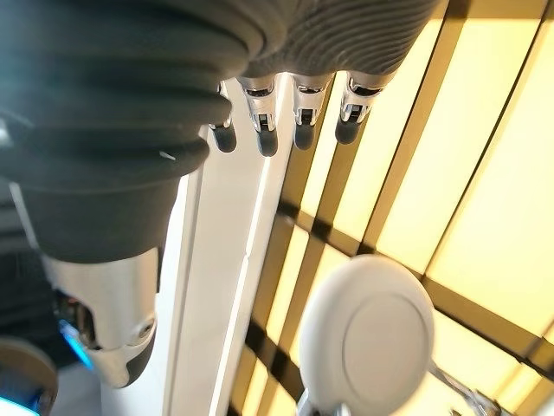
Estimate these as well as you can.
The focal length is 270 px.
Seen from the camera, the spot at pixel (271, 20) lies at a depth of 6 cm.
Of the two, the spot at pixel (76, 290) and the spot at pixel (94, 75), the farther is the spot at pixel (76, 290).
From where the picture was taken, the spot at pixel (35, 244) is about 6 cm away.
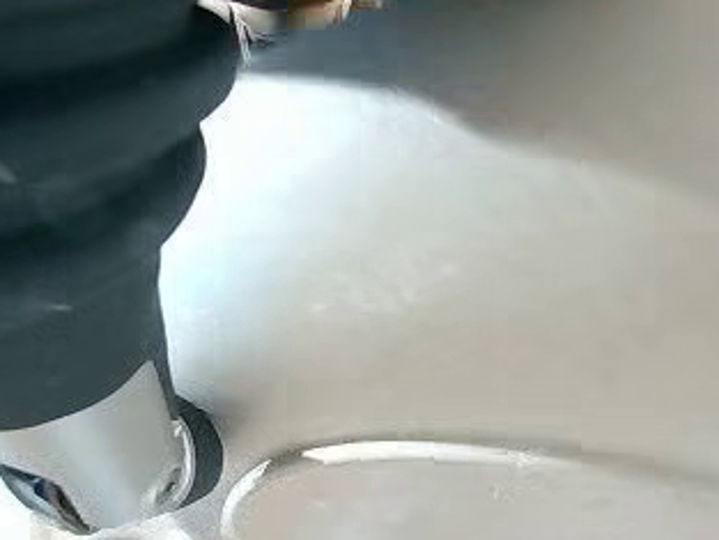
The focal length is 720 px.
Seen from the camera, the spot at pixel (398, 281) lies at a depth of 11 cm.
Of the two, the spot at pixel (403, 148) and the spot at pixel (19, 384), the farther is the spot at pixel (403, 148).
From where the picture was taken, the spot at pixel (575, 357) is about 10 cm away.
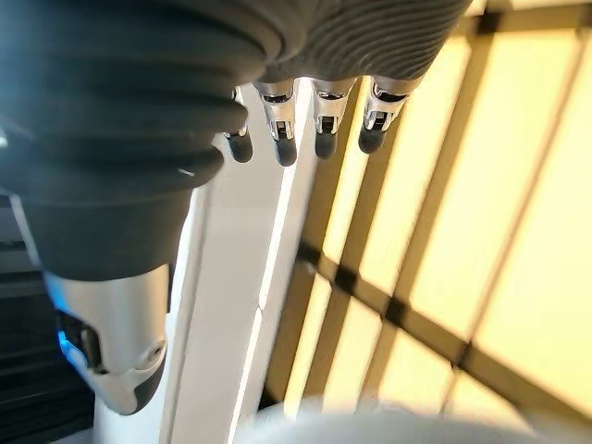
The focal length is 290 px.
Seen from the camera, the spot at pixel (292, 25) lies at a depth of 6 cm.
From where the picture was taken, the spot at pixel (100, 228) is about 6 cm away.
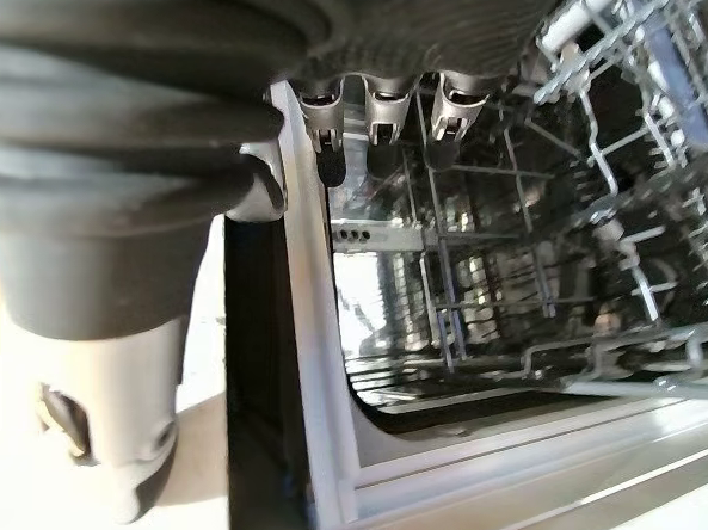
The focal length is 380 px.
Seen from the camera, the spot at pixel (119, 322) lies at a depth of 6 cm.
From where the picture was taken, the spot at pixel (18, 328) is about 6 cm away.
